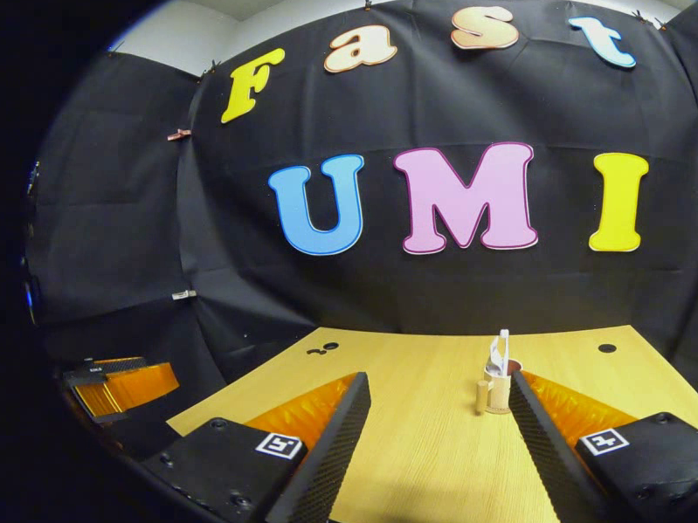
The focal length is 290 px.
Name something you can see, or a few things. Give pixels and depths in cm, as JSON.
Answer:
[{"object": "cup", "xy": [497, 391], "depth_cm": 42.8}]

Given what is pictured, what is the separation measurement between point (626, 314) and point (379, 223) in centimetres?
82.2

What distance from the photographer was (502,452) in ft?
1.033

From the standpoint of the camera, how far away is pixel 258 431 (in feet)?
0.272

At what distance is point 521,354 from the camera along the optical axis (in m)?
0.601

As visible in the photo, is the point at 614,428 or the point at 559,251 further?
the point at 559,251

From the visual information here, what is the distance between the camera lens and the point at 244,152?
89.2cm

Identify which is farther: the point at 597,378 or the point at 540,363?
the point at 540,363

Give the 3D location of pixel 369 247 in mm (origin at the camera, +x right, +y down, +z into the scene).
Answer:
(57, -45, 805)

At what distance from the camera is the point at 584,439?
4.8 centimetres

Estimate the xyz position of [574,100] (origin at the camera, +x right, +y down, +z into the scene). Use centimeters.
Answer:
(54.3, -49.1, 43.2)

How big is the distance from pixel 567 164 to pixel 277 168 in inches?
33.56

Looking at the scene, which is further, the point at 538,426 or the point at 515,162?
the point at 515,162

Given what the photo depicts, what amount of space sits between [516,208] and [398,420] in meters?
0.628

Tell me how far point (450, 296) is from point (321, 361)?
0.438 metres

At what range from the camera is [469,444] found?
361mm

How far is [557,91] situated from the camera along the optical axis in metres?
0.446

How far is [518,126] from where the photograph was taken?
21.04 inches
